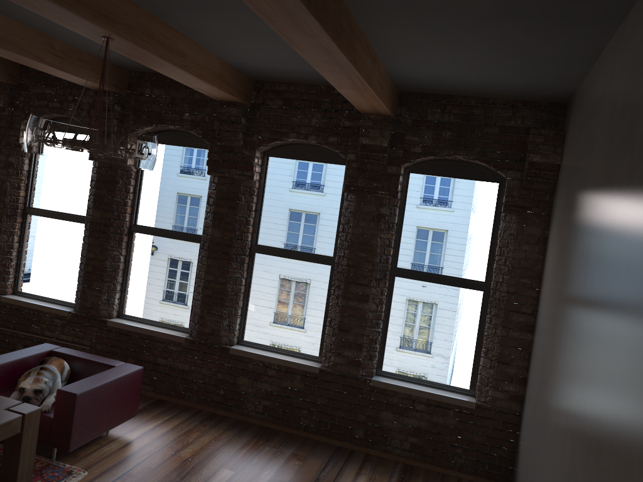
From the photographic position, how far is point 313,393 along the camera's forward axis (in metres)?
5.38

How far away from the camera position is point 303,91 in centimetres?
542

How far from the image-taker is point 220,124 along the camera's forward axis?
548cm

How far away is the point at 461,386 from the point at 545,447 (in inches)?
70.3

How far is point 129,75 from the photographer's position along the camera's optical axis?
19.6 feet

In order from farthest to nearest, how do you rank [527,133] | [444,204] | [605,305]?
[444,204], [527,133], [605,305]

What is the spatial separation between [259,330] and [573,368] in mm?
3482

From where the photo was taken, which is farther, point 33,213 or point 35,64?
point 33,213

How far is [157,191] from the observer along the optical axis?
613 centimetres

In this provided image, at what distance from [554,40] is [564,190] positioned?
1324 millimetres

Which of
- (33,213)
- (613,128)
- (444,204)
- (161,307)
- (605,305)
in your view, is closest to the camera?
(605,305)

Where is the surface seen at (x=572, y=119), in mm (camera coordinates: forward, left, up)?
(4272, -1932, 736)

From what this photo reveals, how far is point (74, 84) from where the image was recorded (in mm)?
6181

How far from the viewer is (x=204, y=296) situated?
5.72 metres

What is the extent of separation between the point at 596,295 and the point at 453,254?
2.66 metres

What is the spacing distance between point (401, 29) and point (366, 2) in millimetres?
434

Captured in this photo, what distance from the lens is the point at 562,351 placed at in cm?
325

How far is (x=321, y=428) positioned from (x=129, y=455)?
1.76 metres

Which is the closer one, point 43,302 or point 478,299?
point 478,299

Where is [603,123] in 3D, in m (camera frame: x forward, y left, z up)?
(3.00, -1.52, 0.50)

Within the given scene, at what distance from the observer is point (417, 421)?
5.09m

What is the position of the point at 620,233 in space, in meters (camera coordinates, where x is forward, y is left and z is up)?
(2.29, -1.23, -0.07)

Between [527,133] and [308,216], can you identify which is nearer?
[527,133]
